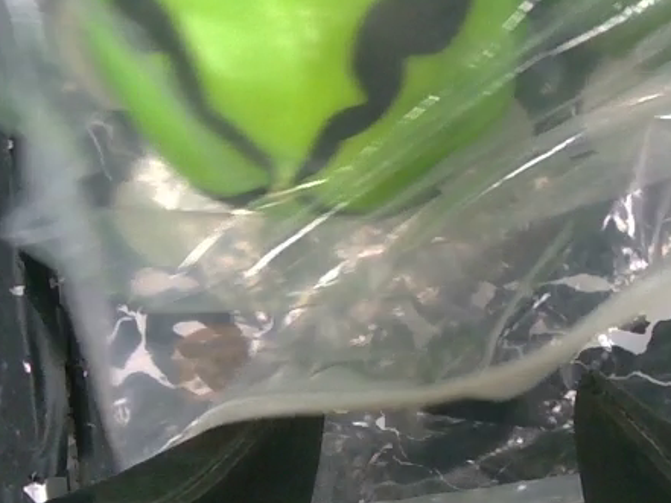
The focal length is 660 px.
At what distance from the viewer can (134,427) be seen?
0.750ft

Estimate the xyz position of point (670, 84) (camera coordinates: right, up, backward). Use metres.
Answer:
(0.078, 0.040, -0.146)

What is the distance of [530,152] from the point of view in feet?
0.526

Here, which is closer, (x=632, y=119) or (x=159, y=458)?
(x=159, y=458)

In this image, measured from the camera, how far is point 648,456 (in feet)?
0.280

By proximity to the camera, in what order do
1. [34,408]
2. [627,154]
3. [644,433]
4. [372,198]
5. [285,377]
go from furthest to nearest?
[34,408]
[285,377]
[372,198]
[627,154]
[644,433]

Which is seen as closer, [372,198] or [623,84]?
[623,84]

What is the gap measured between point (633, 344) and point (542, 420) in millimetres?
32

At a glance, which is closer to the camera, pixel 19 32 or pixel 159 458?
pixel 159 458

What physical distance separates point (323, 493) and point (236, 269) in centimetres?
7.2

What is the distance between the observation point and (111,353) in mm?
229

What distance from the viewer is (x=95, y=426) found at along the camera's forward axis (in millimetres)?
240

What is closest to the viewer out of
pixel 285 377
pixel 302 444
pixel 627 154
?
pixel 302 444

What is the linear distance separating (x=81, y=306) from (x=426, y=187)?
0.130 metres

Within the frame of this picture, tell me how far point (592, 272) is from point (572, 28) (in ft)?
0.193

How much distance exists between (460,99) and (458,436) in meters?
0.091

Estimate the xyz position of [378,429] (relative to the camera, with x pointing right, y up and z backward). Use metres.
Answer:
(0.012, -0.051, -0.188)

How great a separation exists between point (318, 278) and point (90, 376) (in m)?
0.096

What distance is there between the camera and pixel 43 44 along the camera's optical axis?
0.768 ft

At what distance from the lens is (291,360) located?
200 mm

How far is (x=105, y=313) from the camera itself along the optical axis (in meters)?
0.230

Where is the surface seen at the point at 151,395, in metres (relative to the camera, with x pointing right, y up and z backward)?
(-0.058, -0.047, -0.224)

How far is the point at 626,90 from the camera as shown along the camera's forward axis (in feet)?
0.492
